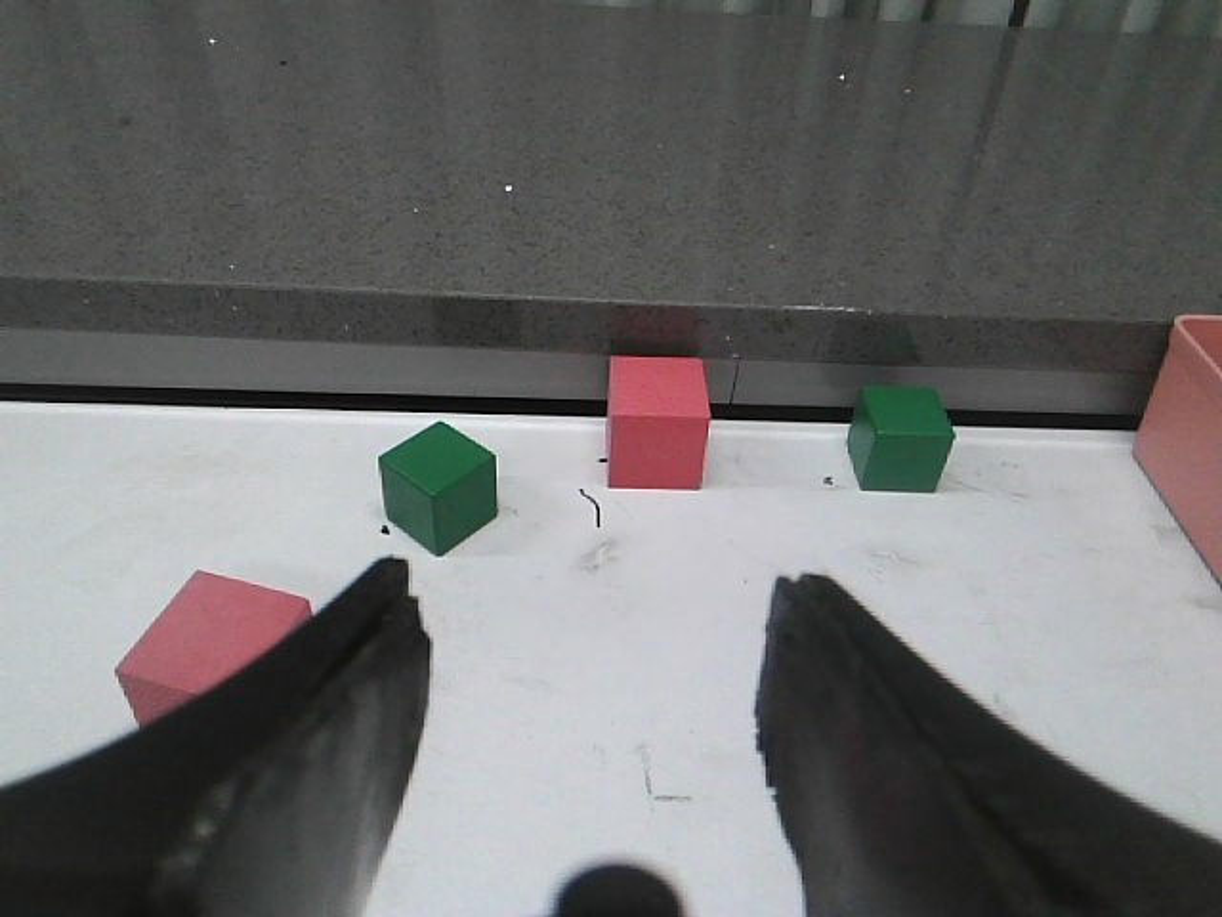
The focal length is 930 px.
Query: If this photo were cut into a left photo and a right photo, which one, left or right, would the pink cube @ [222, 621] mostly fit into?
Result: left
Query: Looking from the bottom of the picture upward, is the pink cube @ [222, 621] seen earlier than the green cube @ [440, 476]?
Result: yes
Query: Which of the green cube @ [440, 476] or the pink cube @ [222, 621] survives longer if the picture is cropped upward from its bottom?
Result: the green cube
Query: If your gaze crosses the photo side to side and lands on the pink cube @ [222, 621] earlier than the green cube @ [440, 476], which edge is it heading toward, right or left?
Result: right
